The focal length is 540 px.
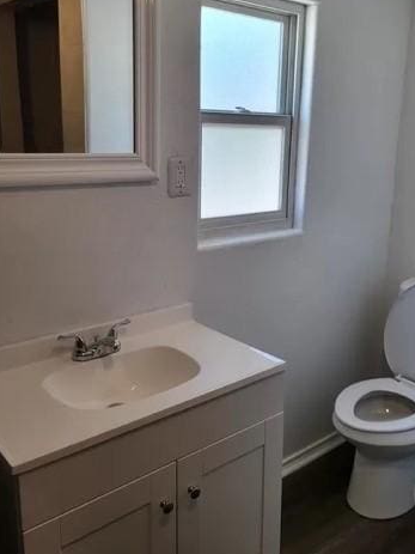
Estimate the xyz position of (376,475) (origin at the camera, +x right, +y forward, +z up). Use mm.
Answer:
(687, 2241, -804)

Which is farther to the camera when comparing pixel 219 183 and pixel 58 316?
pixel 219 183

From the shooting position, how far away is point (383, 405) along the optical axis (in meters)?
2.44

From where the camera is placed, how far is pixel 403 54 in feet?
8.26

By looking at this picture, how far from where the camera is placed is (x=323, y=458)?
2634mm

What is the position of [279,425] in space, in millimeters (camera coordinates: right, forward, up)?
(225, 1718, -460)

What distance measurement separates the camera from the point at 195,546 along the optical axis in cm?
156

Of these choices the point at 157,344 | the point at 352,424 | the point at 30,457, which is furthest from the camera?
the point at 352,424

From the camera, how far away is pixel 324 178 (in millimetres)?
2331

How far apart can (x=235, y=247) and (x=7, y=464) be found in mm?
1147

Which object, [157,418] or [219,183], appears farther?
[219,183]

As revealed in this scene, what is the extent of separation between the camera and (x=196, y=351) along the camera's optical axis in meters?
1.72

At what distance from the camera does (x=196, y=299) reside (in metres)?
2.00

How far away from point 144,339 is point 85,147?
651mm

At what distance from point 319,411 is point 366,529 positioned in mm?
563

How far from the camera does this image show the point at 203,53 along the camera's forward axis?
6.19 feet

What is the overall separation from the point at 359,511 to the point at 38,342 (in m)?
1.51

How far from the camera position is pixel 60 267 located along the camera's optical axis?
1629 mm

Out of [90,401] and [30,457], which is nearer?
[30,457]

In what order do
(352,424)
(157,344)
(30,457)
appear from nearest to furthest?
(30,457)
(157,344)
(352,424)

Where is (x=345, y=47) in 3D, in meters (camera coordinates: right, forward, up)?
(0.59, 2.24, 0.99)

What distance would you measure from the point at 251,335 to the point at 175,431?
0.85m

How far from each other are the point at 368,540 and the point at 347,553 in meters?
0.12
